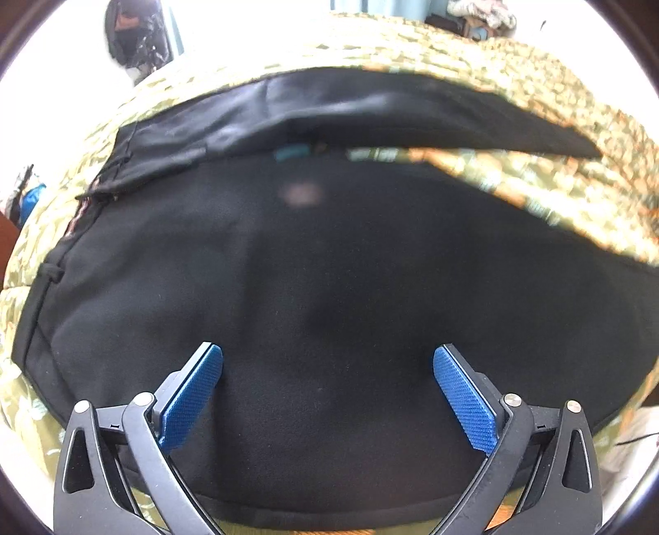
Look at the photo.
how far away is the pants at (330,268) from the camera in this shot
around 12.3cm

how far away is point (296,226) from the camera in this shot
around 13.3cm

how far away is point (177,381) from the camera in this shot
around 7.4cm

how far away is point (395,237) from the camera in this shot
around 13.4cm

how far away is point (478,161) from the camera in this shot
around 19.5cm

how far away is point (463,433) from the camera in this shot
around 8.7cm

